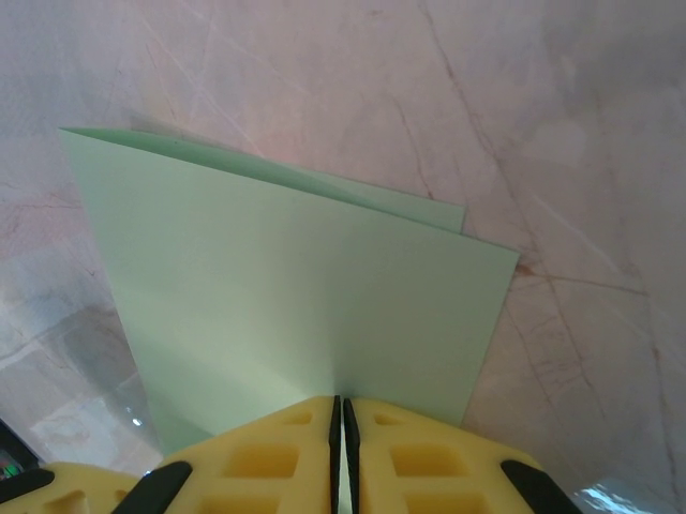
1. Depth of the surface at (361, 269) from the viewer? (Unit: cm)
approx. 7.4 cm
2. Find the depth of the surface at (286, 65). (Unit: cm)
approx. 6.6 cm
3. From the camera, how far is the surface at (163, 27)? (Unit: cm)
approx. 7.6 cm
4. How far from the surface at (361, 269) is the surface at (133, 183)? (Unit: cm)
approx. 6.0 cm
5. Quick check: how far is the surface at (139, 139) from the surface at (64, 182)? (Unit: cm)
approx. 4.4 cm
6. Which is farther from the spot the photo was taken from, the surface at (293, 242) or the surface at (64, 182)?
the surface at (64, 182)
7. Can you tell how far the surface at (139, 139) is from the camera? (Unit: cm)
approx. 9.2 cm
